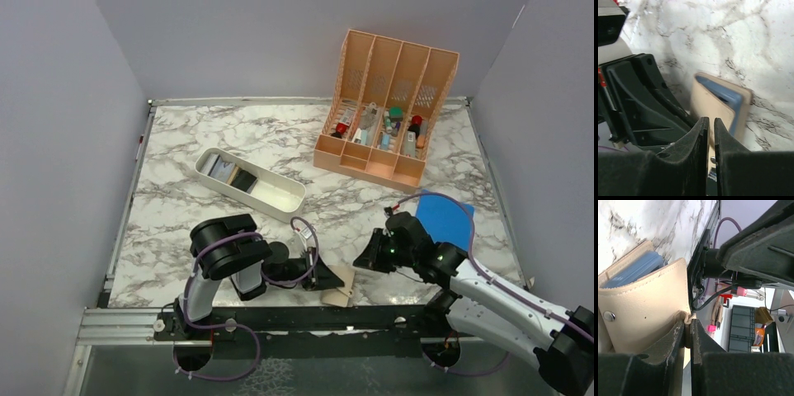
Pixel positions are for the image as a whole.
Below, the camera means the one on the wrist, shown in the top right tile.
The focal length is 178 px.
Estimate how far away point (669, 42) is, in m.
0.24
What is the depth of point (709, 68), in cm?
21.2
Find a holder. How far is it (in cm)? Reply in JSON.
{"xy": [717, 104], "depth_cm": 18.8}
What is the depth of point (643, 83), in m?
0.21
